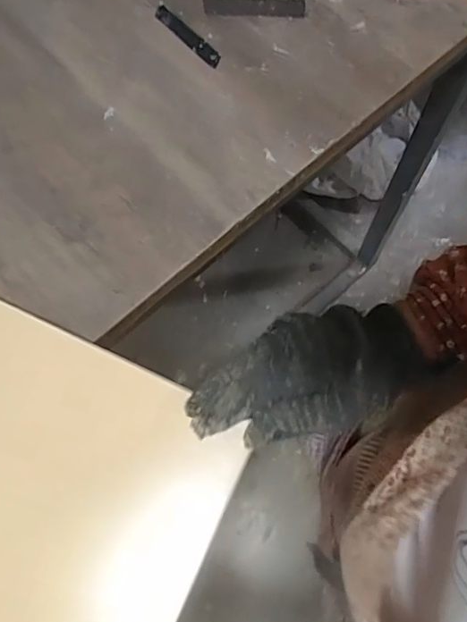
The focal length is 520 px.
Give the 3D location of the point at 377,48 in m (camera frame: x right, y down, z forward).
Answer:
(0.134, -0.248, 0.470)

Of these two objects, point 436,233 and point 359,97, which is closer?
point 359,97

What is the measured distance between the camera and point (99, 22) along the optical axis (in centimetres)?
49.7

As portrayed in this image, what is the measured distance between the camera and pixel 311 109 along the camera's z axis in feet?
1.50

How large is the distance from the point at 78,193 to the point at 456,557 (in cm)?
36.5

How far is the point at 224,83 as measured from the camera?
46.7cm

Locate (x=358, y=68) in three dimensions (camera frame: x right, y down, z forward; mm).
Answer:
(115, -228, 468)

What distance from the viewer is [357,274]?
1.28 m

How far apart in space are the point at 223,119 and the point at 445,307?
9.93 inches

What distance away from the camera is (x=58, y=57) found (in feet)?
1.60

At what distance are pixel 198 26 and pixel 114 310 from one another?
295mm

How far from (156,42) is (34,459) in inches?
23.00

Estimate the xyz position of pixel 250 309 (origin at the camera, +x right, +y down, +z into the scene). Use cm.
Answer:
(3.8, -1.5, 126.1)

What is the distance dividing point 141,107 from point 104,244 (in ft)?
0.46

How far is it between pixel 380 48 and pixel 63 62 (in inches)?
11.95

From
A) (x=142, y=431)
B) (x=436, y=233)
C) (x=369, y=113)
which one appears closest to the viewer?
(x=369, y=113)

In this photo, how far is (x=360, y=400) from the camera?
33.0 cm

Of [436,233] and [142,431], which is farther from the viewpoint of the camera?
[436,233]

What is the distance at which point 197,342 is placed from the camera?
49.47 inches

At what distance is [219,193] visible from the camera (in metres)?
0.44

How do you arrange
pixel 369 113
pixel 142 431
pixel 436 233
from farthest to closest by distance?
pixel 436 233
pixel 142 431
pixel 369 113

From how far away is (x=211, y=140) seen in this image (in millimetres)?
453

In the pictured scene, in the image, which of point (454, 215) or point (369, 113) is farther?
point (454, 215)
